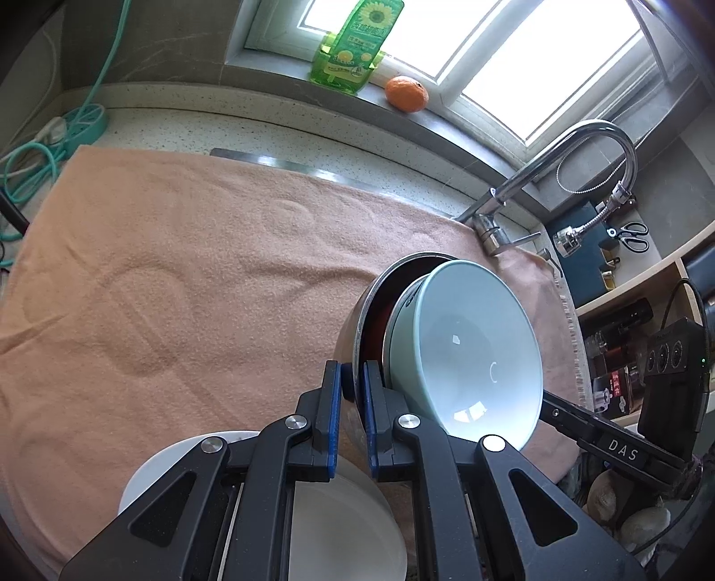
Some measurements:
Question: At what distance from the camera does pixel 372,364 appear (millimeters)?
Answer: 114 millimeters

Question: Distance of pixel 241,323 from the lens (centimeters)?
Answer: 19.8 centimeters

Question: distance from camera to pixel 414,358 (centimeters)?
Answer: 10.3 centimeters

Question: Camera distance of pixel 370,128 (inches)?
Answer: 15.2 inches

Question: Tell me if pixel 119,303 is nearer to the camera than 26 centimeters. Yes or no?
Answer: yes

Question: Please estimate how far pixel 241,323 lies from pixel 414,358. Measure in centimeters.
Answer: 14.4 centimeters

